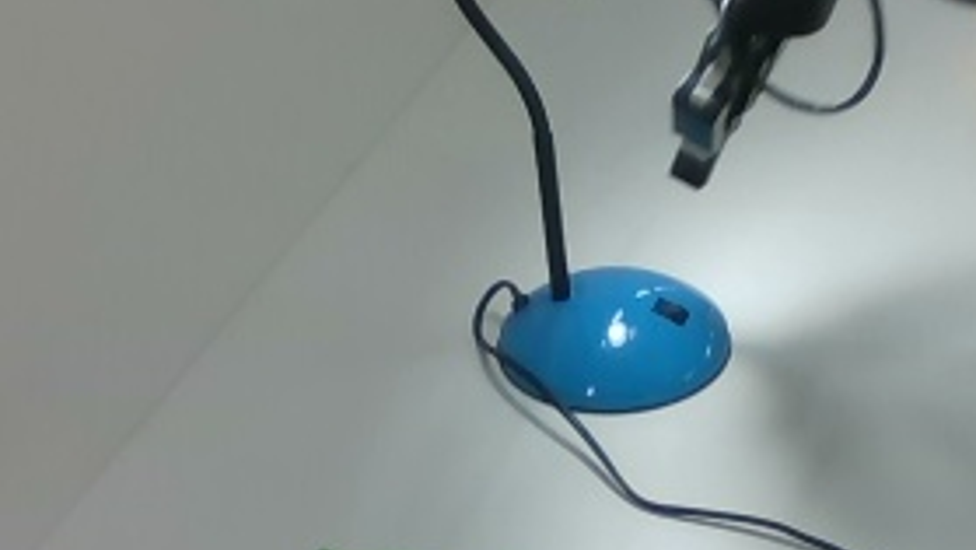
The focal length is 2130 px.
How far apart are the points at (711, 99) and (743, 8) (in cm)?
5.2
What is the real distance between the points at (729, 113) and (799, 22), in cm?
7.9
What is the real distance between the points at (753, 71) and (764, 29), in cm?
4.0
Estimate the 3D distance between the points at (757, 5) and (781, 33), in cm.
2.1
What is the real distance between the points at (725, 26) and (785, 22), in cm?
3.1
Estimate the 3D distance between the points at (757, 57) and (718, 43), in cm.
2.9
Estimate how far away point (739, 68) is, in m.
1.115
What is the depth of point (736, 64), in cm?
111.3
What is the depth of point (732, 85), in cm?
113.1
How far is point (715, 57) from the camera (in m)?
1.119
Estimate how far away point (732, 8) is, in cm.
109.9
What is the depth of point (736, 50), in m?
1.112
